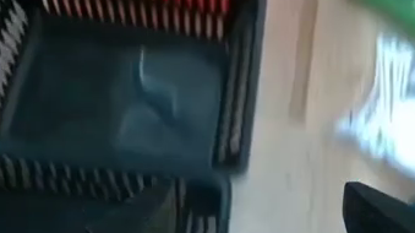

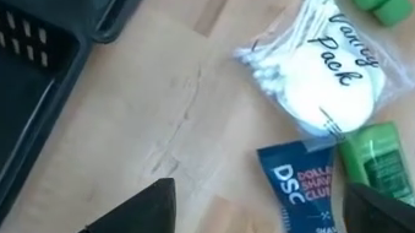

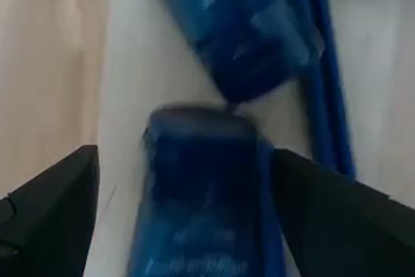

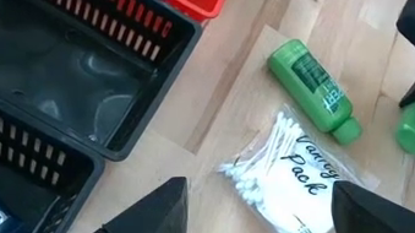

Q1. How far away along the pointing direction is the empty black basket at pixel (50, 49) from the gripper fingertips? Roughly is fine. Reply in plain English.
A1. Measured along the approach axis, the fingertips are short of the empty black basket at pixel (50, 49) by 176 millimetres.

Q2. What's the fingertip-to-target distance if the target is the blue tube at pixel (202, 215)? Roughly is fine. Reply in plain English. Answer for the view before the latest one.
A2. The blue tube at pixel (202, 215) lies roughly 15 millimetres from the fingertips.

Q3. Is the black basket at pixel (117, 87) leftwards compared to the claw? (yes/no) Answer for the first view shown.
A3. yes

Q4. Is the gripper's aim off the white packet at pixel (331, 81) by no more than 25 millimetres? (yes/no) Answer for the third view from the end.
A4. no

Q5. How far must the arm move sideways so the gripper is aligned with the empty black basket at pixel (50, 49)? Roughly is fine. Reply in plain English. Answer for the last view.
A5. In the left-right direction, the empty black basket at pixel (50, 49) is displaced from the claw by 130 millimetres to the left.

